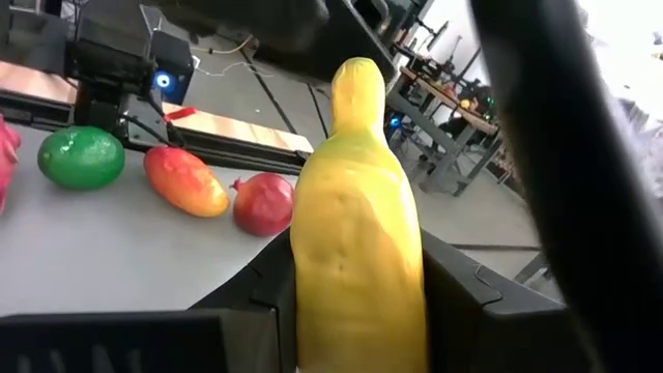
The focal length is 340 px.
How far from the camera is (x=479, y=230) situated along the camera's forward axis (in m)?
3.057

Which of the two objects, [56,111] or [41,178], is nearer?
[41,178]

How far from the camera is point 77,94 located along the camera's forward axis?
1.314ft

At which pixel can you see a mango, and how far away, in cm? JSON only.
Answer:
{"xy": [186, 180], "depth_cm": 38.7}

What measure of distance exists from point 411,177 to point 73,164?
319.1 centimetres

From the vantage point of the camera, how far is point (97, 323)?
0.114 feet

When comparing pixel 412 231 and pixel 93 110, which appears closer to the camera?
pixel 412 231

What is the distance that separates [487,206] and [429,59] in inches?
68.77

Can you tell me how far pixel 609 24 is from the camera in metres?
3.280

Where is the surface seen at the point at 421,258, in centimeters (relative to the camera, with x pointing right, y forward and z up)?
(2.2, 8.2, -1.8)

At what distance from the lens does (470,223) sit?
3121 mm

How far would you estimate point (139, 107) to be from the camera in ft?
1.494

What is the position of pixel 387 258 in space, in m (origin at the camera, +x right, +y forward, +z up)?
(0.013, 0.073, -0.016)

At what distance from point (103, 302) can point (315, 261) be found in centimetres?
28.9

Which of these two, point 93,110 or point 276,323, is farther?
point 93,110

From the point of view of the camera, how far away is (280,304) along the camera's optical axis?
0.064 meters

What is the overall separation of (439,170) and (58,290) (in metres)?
3.202

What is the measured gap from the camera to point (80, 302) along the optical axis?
0.273 metres
